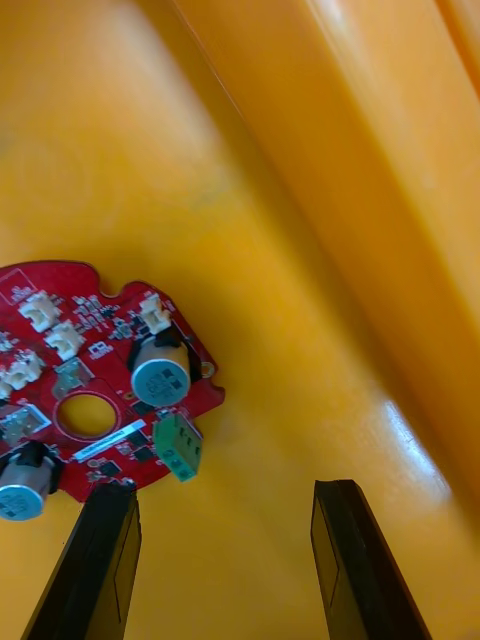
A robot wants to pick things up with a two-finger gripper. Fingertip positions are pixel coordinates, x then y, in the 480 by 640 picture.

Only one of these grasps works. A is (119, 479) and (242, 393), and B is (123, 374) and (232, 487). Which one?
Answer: A

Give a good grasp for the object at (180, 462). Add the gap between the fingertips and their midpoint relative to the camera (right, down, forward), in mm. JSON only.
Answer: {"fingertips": [[141, 459], [219, 417]], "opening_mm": 31, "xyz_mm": [-17, 43, 132]}

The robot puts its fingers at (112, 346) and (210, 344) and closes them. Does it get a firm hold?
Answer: Yes

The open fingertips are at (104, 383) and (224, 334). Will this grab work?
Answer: Yes

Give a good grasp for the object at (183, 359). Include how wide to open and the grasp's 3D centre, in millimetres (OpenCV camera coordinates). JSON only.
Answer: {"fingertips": [[97, 339], [226, 344]], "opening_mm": 37, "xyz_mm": [-20, 9, 115]}

